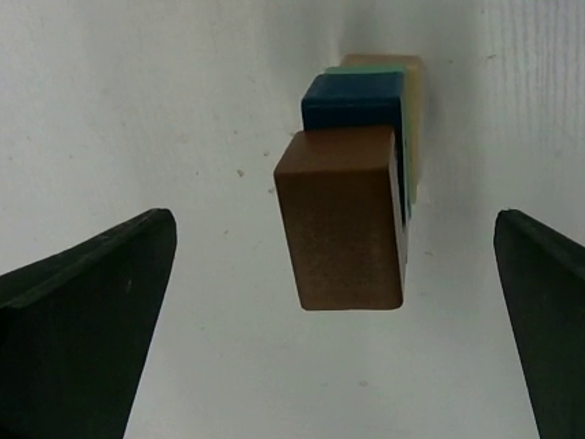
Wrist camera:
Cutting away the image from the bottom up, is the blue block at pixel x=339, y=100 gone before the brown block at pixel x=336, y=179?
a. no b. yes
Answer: a
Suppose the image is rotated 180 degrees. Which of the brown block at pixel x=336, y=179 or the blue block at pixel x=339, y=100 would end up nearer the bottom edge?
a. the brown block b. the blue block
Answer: b
